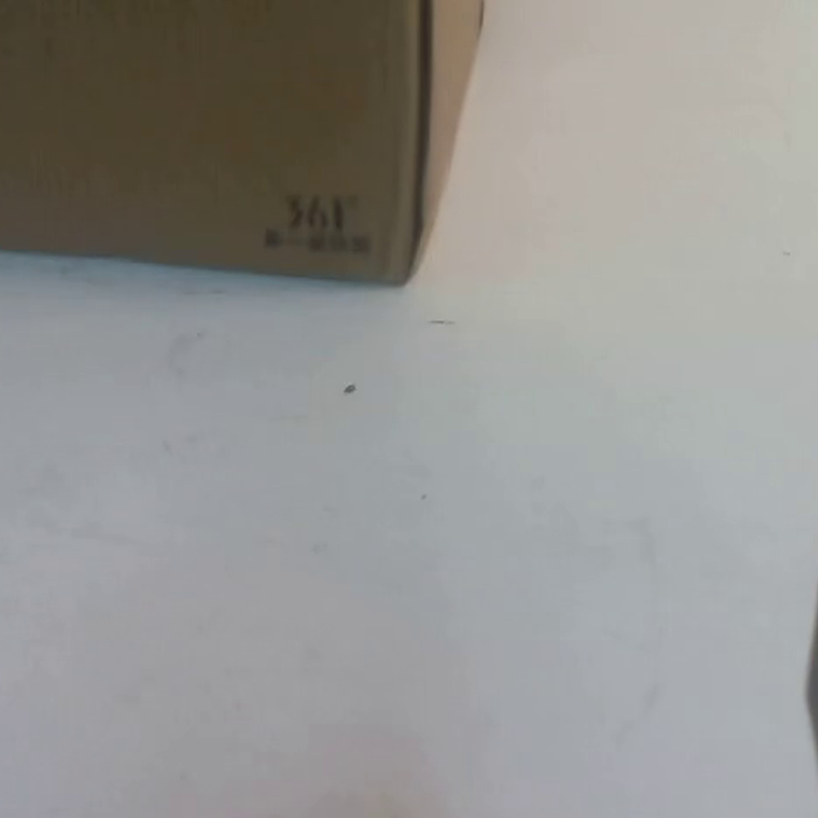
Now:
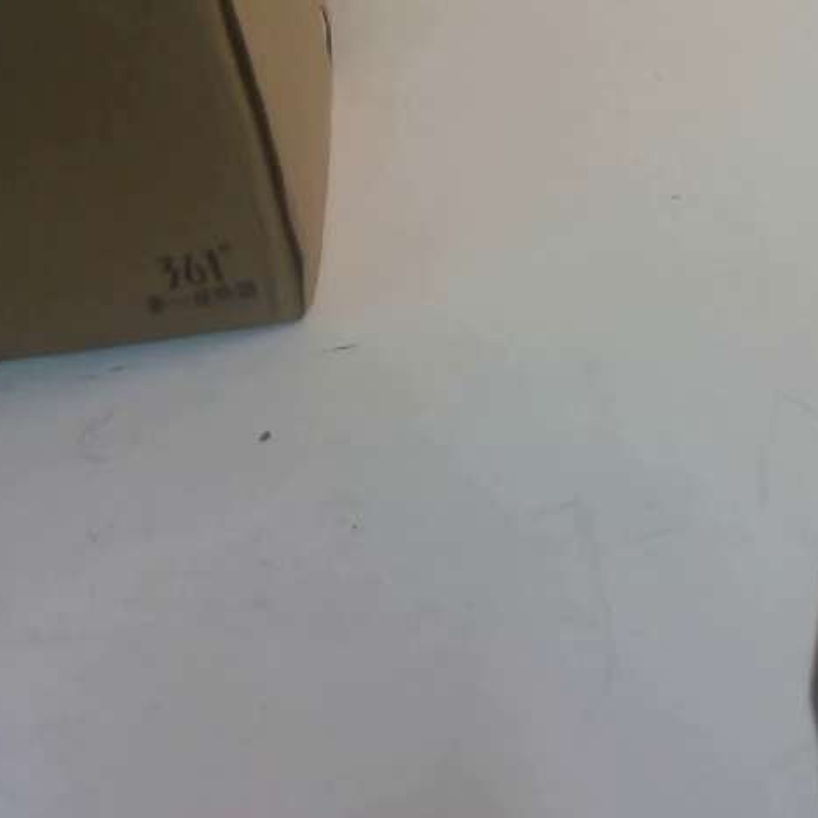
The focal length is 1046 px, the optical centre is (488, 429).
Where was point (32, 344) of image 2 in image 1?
[142, 247]
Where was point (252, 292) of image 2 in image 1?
[365, 248]
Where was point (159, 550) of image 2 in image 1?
[228, 473]
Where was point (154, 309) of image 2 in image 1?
[269, 242]
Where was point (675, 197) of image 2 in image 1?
[788, 256]
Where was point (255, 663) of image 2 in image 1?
[302, 603]
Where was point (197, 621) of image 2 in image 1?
[254, 550]
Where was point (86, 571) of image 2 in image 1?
[155, 476]
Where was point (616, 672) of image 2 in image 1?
[651, 698]
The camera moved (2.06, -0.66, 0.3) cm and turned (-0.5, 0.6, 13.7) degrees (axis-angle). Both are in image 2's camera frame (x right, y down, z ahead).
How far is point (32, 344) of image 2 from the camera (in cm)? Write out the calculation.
In image 1: (142, 247)
Lens distortion: small
With the camera's turn undone = (142, 247) rotated by (0.5, -0.6, -13.7) degrees = (95, 326)
Disparity in x = 95 − 32 = 63 px
Pixels from centre = 95 − 488 = -393 px
Depth = (focal length × move right − pixels from centre × move ahead) / disparity = (1046 × 2.06 − (-393) × 0.3) / 63 = (2154.76 − (-117.9)) / 63 = 2272.66 / 63 = 36.1 cm
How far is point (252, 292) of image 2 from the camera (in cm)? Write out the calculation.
In image 1: (365, 248)
Lens distortion: small
With the camera's turn undone = (365, 248) rotated by (0.5, -0.6, -13.7) degrees = (313, 274)
Disparity in x = 313 − 252 = 61 px
Pixels from centre = 313 − 488 = -175 px
Depth = (focal length × move right − pixels from centre × move ahead) / disparity = (1046 × 2.06 − (-175) × 0.3) / 61 = (2154.76 − (-52.5)) / 61 = 2207.26 / 61 = 36.2 cm
